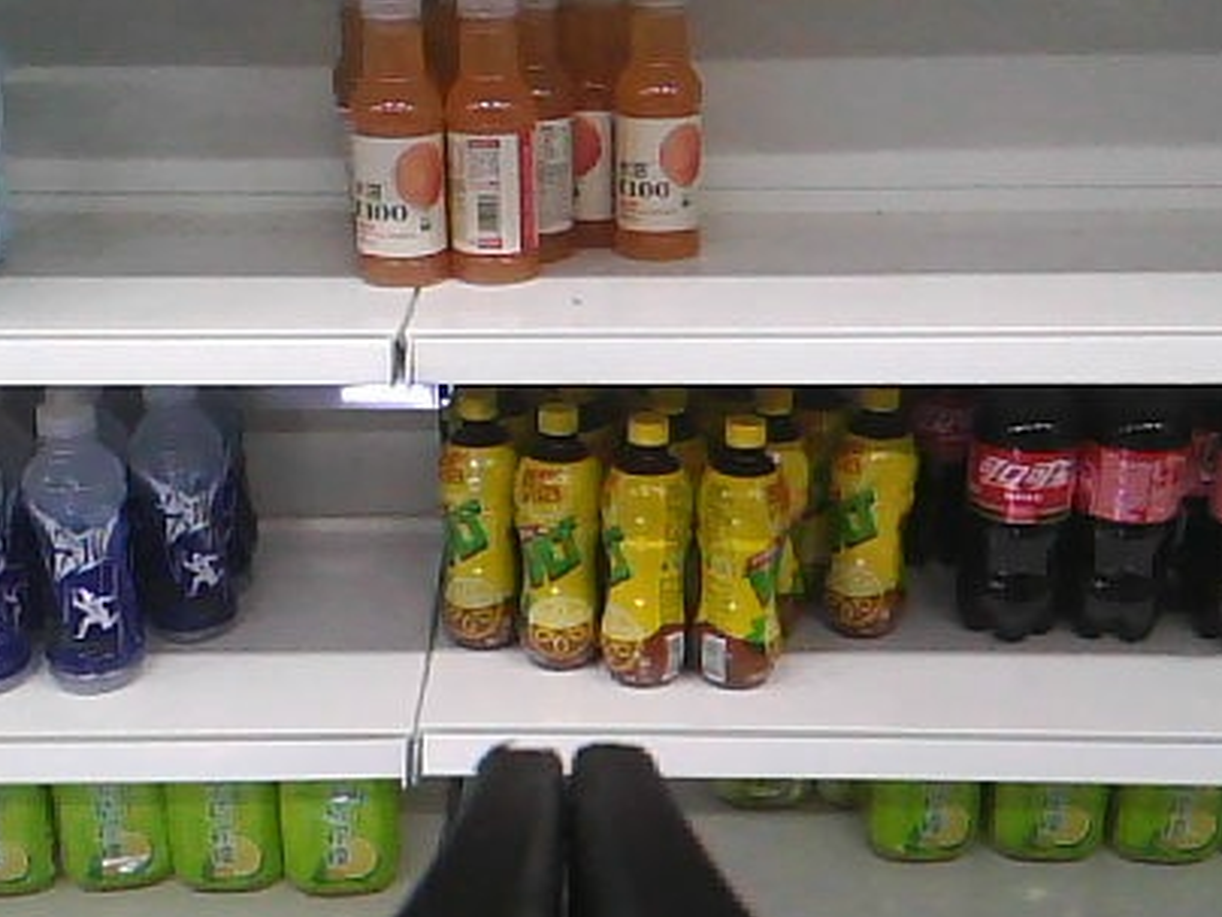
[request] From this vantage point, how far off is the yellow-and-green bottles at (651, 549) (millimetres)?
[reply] 1070
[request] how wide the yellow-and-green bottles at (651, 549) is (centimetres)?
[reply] 5.9
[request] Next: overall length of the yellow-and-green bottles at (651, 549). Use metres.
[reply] 0.206
